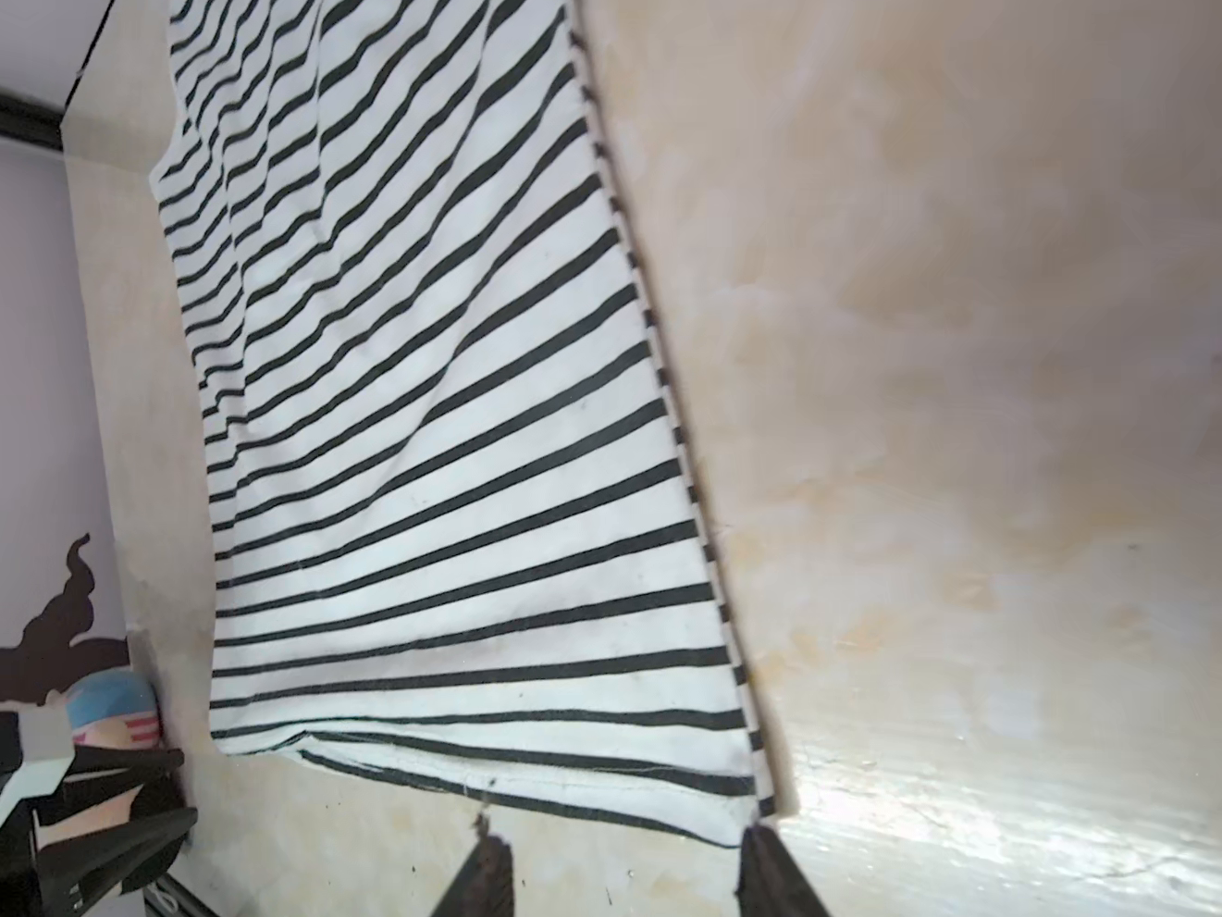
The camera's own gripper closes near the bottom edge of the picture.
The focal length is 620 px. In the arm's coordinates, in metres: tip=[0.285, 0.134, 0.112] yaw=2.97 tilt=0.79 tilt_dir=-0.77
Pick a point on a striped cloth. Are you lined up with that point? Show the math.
Striped cloth: pixel (472, 614)
Spot straight below the gripper: (851, 688)
Error right in the image ≈ -0.166 m
Error up in the image ≈ -0.002 m
Image right, in the arm's axes = (cos(yaw), sin(yaw)) = (cos(2.97), sin(2.97)) = (-0.985, 0.171)
Image up, in the arm's axes = (-sin(yaw), cos(yaw)) = (-0.171, -0.985)
Move = error right × image right + error up × image up = -0.166 × (-0.985, 0.171) + (-0.002) × (-0.171, -0.985) = (0.164, -0.026) m
Target = tip + move = (0.285, 0.134) + (0.164, -0.026) = (0.449, 0.108) m
Length of the move = √(0.164² + (-0.026)²) = 0.166 m
Lined up (within 0.02 m)? 0.166 ≥ 0.02, so no
